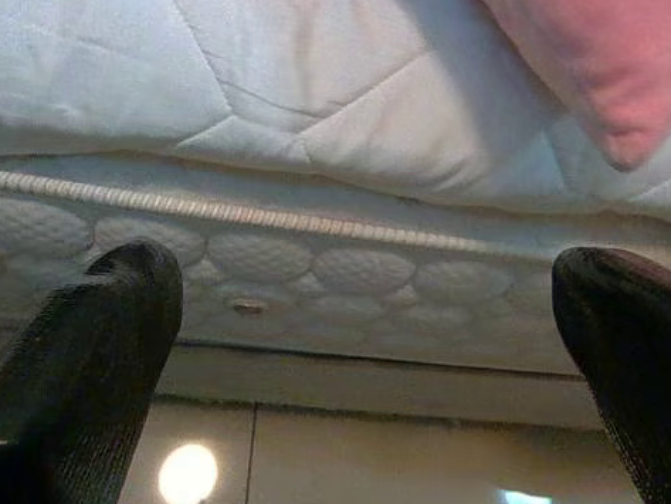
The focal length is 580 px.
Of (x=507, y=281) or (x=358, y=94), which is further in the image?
(x=507, y=281)

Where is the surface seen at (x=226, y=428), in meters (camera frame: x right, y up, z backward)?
(-0.140, -0.224, -0.751)

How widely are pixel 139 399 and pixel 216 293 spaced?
0.331m

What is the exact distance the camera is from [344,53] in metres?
0.292

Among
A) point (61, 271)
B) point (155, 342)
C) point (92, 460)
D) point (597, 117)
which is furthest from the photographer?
point (61, 271)

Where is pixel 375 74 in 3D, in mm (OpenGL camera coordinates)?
(21, 92, -294)

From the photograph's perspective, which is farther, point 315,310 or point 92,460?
point 315,310

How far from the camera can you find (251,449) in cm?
74.9

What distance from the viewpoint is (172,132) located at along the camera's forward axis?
0.932 ft

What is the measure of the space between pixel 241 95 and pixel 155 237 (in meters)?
0.112

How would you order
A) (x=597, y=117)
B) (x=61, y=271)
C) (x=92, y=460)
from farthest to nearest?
(x=61, y=271) → (x=597, y=117) → (x=92, y=460)

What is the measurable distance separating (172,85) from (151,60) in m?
0.016

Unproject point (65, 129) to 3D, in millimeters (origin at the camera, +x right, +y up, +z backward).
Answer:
(-133, 60, -278)

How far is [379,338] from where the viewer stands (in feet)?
1.603

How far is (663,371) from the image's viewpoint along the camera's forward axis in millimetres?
73

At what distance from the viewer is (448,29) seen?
304 millimetres

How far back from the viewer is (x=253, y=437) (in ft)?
2.472

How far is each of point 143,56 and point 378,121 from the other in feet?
0.395

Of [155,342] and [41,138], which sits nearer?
[155,342]

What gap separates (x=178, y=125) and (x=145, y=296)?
21.6 cm

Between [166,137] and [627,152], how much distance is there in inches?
8.28

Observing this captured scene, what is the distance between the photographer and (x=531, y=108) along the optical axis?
0.308 m

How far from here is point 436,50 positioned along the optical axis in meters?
0.301
